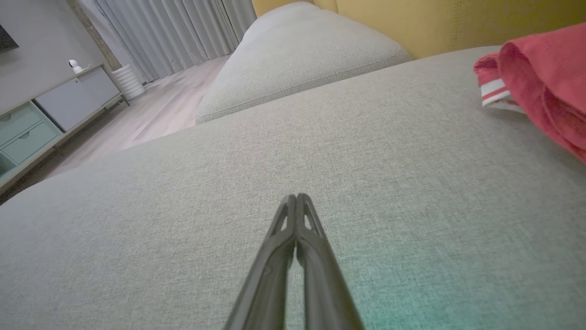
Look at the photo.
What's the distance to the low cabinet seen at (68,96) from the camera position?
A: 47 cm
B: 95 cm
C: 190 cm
C
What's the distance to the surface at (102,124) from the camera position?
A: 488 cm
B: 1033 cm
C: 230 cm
C
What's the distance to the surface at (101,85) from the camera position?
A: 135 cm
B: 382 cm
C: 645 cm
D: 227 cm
D
